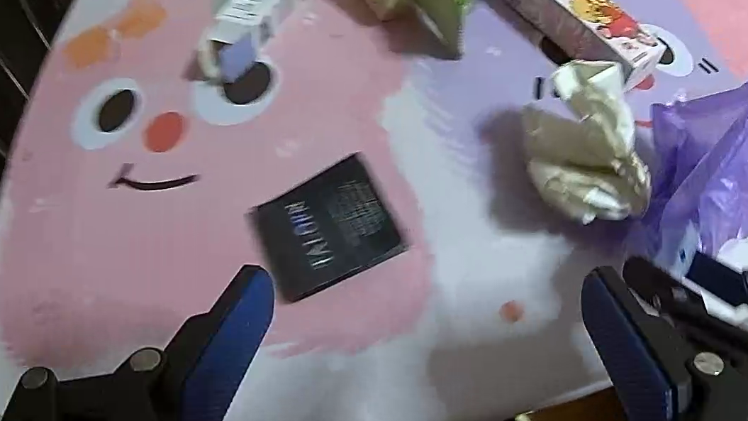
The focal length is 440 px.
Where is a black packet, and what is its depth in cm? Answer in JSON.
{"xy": [329, 226], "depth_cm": 23.5}
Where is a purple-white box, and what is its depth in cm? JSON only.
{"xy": [258, 9], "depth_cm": 29.1}
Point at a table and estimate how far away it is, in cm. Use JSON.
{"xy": [91, 215], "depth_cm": 23.1}
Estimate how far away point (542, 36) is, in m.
0.343
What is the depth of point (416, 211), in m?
0.254
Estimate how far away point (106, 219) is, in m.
0.231
